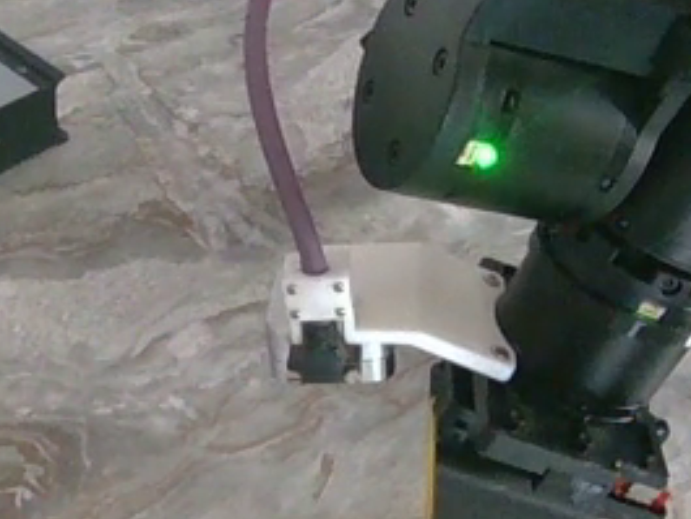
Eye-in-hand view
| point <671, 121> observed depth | 10.7 inches |
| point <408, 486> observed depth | 16.6 inches |
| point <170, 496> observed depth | 15.8 inches |
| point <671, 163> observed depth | 10.8 inches |
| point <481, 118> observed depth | 9.7 inches |
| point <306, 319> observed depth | 12.4 inches |
